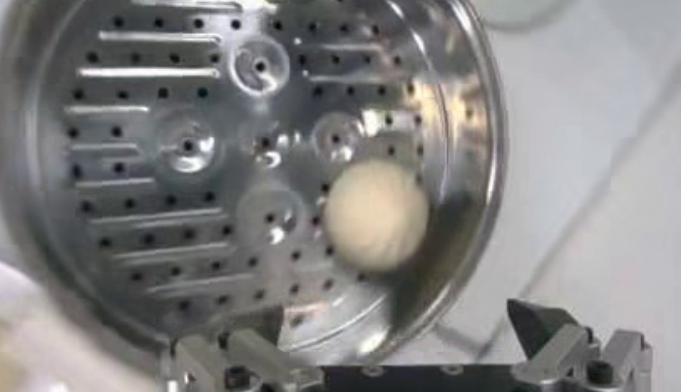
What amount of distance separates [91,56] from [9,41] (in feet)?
0.25

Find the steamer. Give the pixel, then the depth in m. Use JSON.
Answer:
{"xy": [238, 87], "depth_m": 0.378}

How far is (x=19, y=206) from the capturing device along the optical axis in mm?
293

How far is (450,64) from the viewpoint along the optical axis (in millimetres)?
391

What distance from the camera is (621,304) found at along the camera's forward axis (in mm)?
514

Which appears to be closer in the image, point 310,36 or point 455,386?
point 455,386

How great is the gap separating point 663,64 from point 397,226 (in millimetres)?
540

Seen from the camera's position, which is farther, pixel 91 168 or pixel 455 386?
pixel 91 168

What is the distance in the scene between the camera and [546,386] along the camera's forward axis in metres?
0.15

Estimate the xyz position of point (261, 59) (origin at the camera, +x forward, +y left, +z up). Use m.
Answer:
(0.383, 0.054, 0.094)

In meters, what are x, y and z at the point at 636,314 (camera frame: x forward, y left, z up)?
(0.490, -0.272, -0.108)

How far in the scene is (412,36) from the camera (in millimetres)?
417

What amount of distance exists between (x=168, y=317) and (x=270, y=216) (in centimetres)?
9.3

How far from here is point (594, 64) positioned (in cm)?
65.4

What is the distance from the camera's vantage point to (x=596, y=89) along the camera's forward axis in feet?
2.14

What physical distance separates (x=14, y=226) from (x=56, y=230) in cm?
6.1

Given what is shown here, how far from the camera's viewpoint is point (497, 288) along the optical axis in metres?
0.60

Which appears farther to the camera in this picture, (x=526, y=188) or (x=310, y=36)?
(x=526, y=188)
